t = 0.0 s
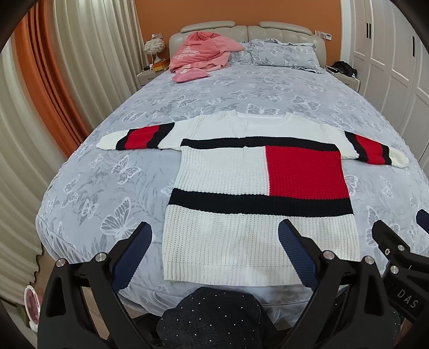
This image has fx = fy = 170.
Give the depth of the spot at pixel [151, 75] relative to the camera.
174 cm.
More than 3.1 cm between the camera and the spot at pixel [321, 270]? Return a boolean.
True
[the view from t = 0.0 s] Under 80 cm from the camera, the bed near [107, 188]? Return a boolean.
True
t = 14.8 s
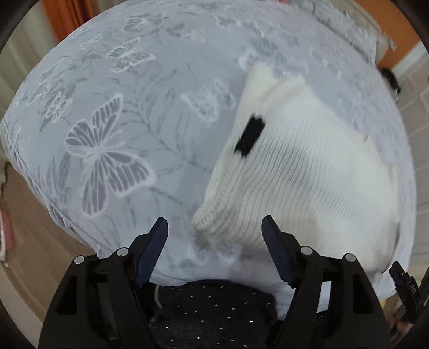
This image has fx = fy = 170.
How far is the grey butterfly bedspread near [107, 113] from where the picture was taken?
19 cm.
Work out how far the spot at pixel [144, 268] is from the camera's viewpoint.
7 cm.
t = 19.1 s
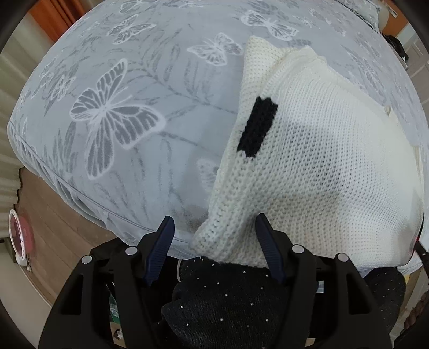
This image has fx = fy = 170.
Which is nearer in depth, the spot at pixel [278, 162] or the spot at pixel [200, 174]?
The spot at pixel [278, 162].
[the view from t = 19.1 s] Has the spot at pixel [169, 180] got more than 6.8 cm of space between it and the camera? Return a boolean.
True
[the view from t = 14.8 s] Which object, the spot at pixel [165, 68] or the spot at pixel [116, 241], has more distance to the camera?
The spot at pixel [165, 68].
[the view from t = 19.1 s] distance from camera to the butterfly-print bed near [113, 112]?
16 cm.
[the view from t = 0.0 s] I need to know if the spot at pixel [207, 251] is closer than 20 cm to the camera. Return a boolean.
False
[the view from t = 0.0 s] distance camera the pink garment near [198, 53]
121 cm.
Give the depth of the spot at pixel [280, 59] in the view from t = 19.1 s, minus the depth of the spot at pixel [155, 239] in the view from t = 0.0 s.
-17 cm.
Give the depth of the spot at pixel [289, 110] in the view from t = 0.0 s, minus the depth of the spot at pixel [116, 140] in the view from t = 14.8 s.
41 cm.
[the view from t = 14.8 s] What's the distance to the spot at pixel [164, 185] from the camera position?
18 cm.
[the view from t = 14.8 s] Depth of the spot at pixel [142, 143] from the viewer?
19 cm.
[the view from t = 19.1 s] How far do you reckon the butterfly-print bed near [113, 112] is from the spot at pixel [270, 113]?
17 cm.
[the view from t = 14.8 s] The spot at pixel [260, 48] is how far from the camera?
28 cm.
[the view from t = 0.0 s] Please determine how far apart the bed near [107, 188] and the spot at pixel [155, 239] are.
24 cm.
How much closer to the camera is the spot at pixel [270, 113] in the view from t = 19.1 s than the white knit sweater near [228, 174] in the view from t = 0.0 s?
28 cm.
